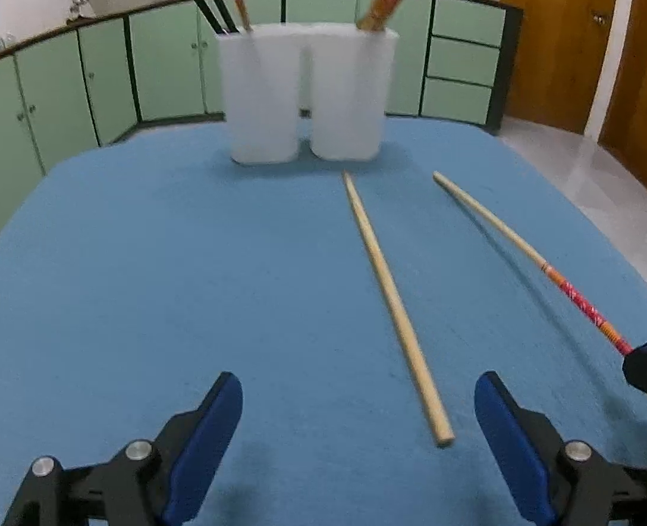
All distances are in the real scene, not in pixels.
From the spot at pixel (125, 43) to the spot at pixel (363, 410) it is 89.5 inches.
Checking the spot at pixel (470, 393) against the spot at pixel (262, 470), the farther from the camera turns out to be the spot at pixel (470, 393).
Seen from the camera, the spot at pixel (363, 410) lies at a depth of 5.7 inches.
The z-distance from the camera to the spot at pixel (125, 43) is 62.4 inches.
Relative to the camera, the spot at pixel (171, 23) sits at a depth of 60.6 inches.
The offset in depth of the spot at pixel (124, 78) relative to the spot at pixel (305, 270) is 57.5 inches.
A straight line from the spot at pixel (124, 78) to the spot at pixel (305, 270) would be 84.3 inches long.
